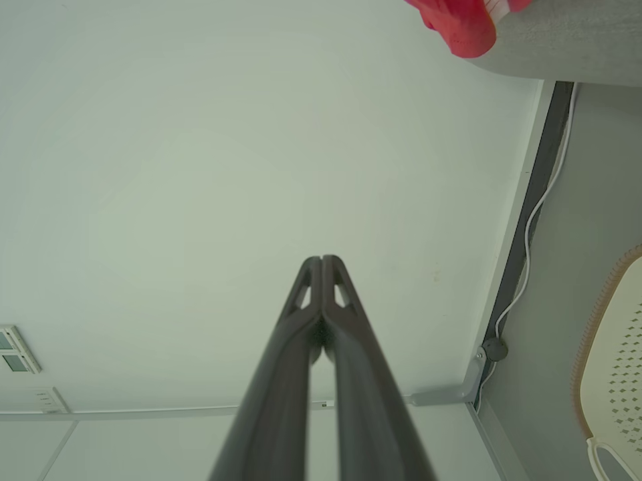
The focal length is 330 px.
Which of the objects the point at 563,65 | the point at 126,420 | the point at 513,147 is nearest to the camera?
the point at 563,65

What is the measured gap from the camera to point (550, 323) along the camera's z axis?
630mm

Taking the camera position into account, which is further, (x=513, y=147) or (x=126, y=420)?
(x=126, y=420)

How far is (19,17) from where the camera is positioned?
0.449 m

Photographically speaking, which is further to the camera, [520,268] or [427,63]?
[520,268]

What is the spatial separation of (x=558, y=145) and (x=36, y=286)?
3.486ft

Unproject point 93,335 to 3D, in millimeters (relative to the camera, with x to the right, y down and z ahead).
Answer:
(-531, 222, 752)

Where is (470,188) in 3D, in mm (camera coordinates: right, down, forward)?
(280, -96, 626)

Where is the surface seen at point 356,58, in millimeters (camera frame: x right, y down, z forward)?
(55, -281, 510)

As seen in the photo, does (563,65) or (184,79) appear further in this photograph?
(184,79)

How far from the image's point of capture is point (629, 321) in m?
0.372

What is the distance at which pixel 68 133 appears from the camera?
1.763 ft

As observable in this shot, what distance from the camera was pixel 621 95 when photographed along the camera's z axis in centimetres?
45.5

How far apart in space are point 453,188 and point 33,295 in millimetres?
907

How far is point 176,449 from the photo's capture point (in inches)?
30.98

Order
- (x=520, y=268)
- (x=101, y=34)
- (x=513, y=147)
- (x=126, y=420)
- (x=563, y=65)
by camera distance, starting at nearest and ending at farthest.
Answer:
(x=563, y=65)
(x=101, y=34)
(x=513, y=147)
(x=520, y=268)
(x=126, y=420)

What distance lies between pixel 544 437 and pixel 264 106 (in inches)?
32.54

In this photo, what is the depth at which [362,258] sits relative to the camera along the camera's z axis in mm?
689

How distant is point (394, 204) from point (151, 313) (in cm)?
57.6

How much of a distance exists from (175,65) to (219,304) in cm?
47.1

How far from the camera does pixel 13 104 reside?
509 millimetres

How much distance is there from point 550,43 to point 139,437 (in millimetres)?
1062

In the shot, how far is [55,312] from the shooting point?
0.715 meters
